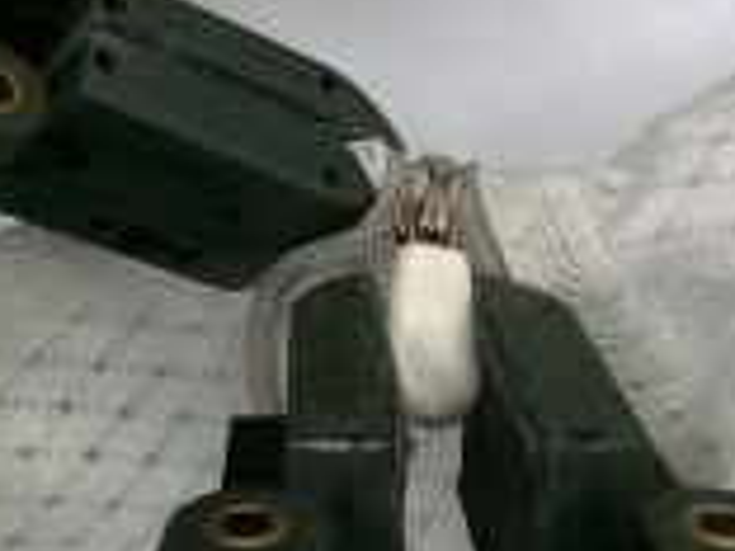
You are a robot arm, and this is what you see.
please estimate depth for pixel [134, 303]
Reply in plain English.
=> From the lens, pixel [134, 303] is about 5.3 inches away.
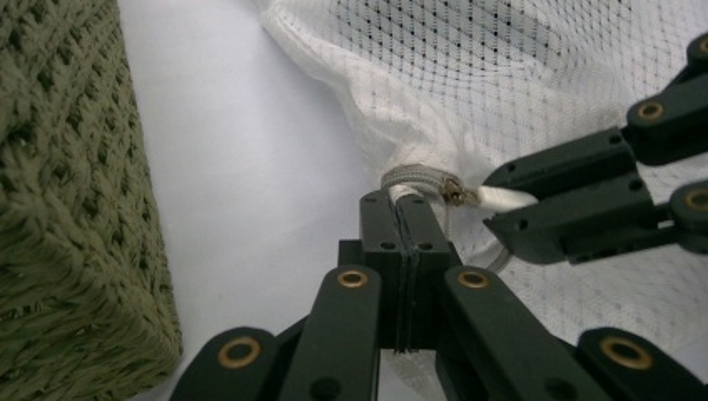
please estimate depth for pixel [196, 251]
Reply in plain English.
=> From the lens, pixel [196, 251] is about 5.6 inches away.
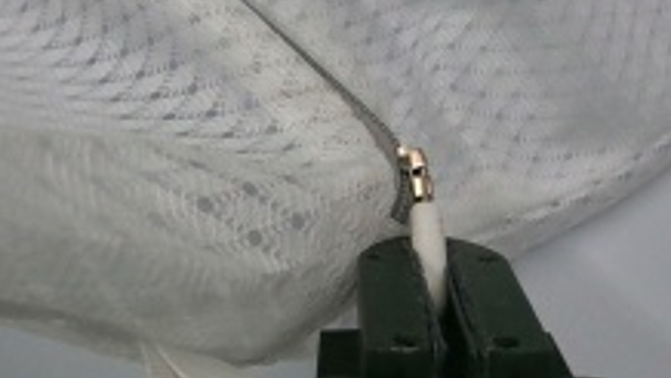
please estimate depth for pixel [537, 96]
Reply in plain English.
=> From the lens, pixel [537, 96] is about 6.0 inches away.
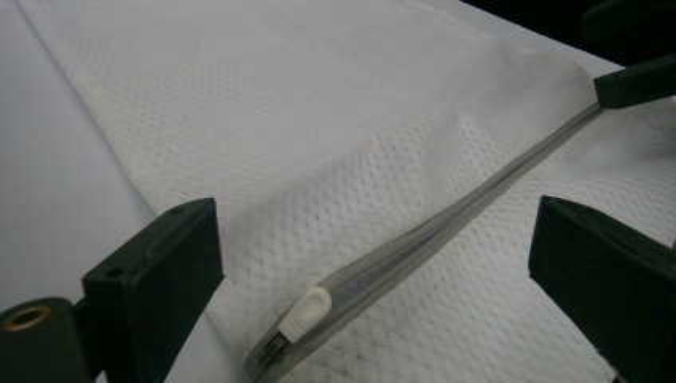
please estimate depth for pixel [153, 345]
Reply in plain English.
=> From the lens, pixel [153, 345] is about 2.6 inches away.
